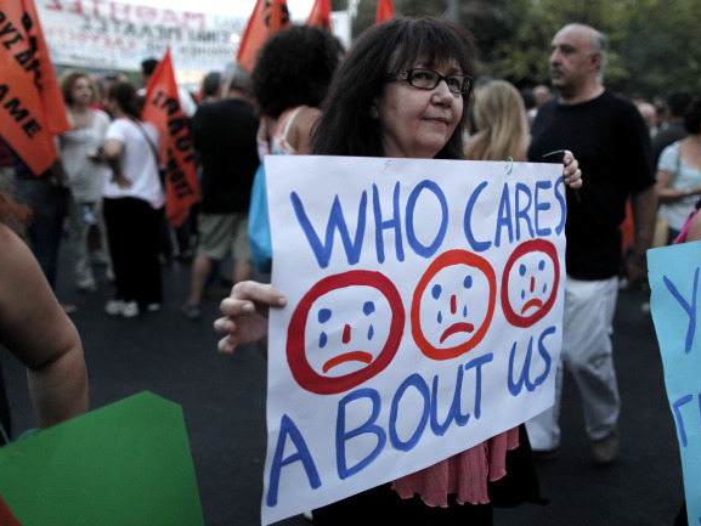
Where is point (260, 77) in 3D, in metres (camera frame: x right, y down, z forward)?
(-0.43, -0.89, 2.96)

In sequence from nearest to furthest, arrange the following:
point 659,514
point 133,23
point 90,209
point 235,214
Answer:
point 659,514
point 235,214
point 90,209
point 133,23

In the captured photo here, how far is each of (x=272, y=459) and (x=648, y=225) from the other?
249 centimetres

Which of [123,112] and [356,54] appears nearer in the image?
[356,54]

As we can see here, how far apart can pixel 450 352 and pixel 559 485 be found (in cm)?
182

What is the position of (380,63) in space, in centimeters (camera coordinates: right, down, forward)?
(7, -46, 142)

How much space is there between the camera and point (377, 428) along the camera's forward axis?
122cm

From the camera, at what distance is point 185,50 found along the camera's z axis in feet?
28.2

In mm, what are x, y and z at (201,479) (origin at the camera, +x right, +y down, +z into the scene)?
(-675, 978, 2798)

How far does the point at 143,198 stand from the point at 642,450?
400 centimetres

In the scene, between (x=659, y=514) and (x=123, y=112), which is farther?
(x=123, y=112)

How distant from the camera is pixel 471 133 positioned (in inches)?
230

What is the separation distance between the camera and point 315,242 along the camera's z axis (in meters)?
1.11

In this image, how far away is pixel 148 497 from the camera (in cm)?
102

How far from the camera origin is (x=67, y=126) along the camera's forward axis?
3.73 m

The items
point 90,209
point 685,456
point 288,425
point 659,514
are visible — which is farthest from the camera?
point 90,209

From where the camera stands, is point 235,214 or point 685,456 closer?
point 685,456

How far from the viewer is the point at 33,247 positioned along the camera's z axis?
4.68 m

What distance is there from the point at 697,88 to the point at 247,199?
17936mm

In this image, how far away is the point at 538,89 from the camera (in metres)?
9.56

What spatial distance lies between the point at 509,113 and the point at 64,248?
6.66 meters

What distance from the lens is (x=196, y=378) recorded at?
393 cm

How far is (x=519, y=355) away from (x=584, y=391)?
1598 mm
